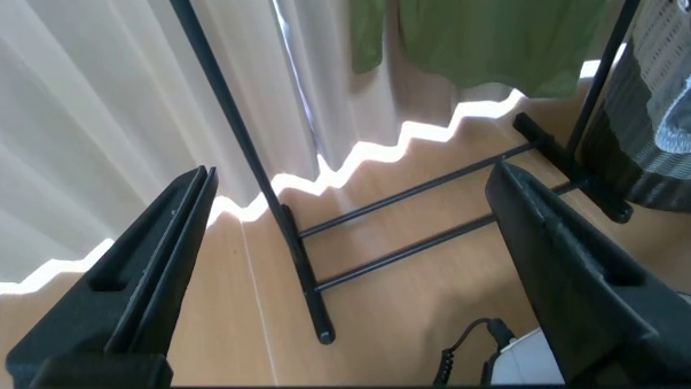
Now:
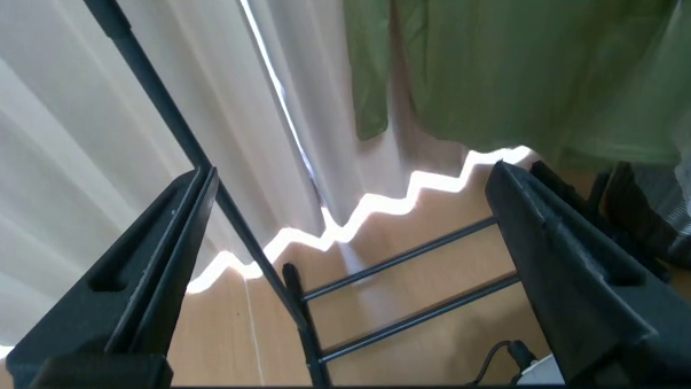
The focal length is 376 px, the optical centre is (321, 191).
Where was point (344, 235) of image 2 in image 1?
[337, 181]
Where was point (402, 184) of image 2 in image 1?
[394, 132]
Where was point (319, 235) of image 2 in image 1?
[313, 180]
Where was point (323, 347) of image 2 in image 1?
[318, 278]
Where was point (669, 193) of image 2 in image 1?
[640, 132]
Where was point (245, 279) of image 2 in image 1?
[241, 221]
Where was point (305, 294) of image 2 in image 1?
[300, 232]
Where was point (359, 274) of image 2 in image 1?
[351, 215]
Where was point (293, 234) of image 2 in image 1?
[288, 180]
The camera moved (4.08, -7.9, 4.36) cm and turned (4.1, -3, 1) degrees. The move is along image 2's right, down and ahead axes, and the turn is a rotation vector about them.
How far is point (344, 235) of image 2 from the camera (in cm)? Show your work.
Same point in image 1: (337, 181)
Lens distortion: small
With the camera's turn undone = (337, 181) rotated by (-4.1, 3, -1) degrees = (357, 207)
Parallax in y = 207 - 235 = -28 px
Pixels from centre = 207 - 191 = 16 px
Depth = (focal length × move down - pixels from centre × move ahead) / parallax = (376 × (-7.9) - 16 × 4.36) / (-28) = (-2970.4 - 69.76) / (-28) = -3040.16 / (-28) = 108.6 cm
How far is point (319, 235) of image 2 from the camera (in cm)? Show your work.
Same point in image 1: (313, 180)
Lens distortion: small
With the camera's turn undone = (313, 180) rotated by (-4.1, 3, -1) degrees = (333, 207)
Parallax in y = 207 - 235 = -28 px
Pixels from centre = 207 - 191 = 16 px
Depth = (focal length × move down - pixels from centre × move ahead) / parallax = (376 × (-7.9) - 16 × 4.36) / (-28) = (-2970.4 - 69.76) / (-28) = -3040.16 / (-28) = 108.6 cm
